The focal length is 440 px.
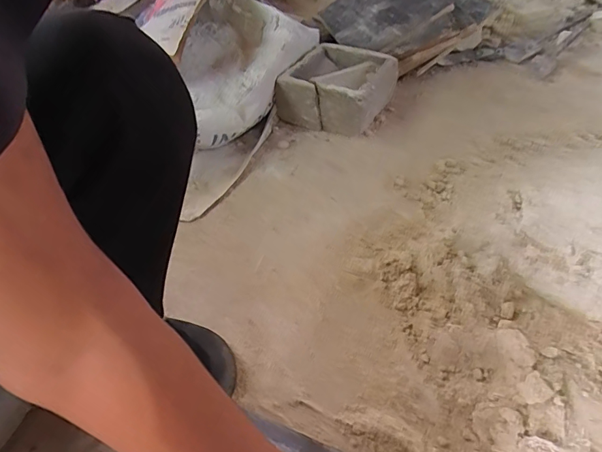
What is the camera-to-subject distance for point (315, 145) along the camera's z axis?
0.88 m

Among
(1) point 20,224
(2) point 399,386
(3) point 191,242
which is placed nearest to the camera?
(1) point 20,224

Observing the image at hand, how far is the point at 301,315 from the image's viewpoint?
648 mm

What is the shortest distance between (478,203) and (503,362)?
26.4 cm

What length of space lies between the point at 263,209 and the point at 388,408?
391 mm

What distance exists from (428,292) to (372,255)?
10.4 centimetres

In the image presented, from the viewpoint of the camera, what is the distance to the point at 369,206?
79.1 cm

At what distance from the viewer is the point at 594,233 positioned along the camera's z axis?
59.0 centimetres

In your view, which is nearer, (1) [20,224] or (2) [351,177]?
(1) [20,224]

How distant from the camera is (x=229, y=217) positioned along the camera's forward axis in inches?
30.48

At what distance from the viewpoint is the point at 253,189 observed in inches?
32.12

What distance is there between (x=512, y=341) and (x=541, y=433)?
10.9 cm

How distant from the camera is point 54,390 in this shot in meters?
0.22

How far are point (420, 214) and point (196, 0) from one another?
61.7cm

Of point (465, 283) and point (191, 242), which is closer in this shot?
point (465, 283)

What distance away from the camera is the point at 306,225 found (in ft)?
2.49

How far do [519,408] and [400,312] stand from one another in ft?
0.62

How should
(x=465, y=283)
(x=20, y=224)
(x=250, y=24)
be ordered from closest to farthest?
1. (x=20, y=224)
2. (x=465, y=283)
3. (x=250, y=24)

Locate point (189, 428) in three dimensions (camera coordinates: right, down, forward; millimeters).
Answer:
(-67, 121, 262)

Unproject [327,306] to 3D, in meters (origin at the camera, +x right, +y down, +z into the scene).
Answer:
(0.040, 0.121, 0.658)

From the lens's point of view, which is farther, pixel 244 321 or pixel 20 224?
pixel 244 321

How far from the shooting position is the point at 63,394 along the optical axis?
0.23 meters

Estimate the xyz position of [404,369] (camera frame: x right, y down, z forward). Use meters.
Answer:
(0.138, 0.192, 0.585)
